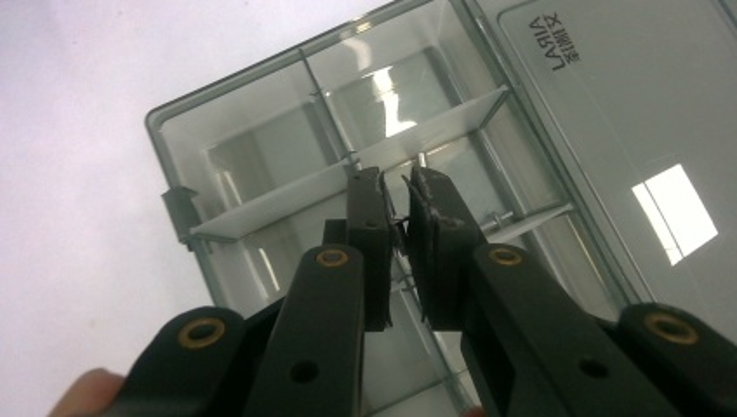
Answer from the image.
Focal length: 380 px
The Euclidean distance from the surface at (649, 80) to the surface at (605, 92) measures 2.5 centimetres.
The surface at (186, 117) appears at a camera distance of 14.9 centimetres.
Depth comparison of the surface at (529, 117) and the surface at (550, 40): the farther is the surface at (550, 40).
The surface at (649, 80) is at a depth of 17.2 centimetres.
